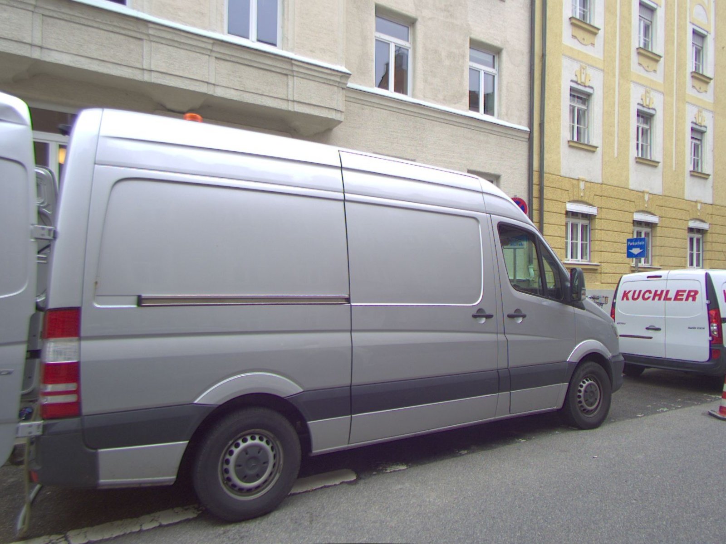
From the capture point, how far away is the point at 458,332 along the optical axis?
3.83m

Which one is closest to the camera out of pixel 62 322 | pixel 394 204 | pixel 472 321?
pixel 62 322

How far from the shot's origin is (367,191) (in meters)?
3.56

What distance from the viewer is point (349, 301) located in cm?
330

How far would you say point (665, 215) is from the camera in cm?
1704

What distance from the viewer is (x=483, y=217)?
4200 mm

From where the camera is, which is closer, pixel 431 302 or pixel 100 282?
pixel 100 282

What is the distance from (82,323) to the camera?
248 centimetres

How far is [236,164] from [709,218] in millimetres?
21883

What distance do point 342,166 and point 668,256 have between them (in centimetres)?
1810

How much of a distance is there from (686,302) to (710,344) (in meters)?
0.64

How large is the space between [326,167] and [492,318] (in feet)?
6.43

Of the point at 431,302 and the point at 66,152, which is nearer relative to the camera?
the point at 66,152

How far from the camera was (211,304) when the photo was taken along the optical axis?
2.84 metres

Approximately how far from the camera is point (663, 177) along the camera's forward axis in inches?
668

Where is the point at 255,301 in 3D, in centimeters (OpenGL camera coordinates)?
(-72, -19, -300)

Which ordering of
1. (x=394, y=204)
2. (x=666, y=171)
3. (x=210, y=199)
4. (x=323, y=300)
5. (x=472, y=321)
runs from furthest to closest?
1. (x=666, y=171)
2. (x=472, y=321)
3. (x=394, y=204)
4. (x=323, y=300)
5. (x=210, y=199)

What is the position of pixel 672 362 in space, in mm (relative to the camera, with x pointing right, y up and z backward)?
(4616, -1307, -6624)

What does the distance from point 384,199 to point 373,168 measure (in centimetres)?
28

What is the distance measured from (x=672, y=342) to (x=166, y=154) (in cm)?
728

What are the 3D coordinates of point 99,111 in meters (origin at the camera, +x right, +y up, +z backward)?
(-1.60, 0.94, -2.73)

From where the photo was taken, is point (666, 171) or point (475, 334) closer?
point (475, 334)

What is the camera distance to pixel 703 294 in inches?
254
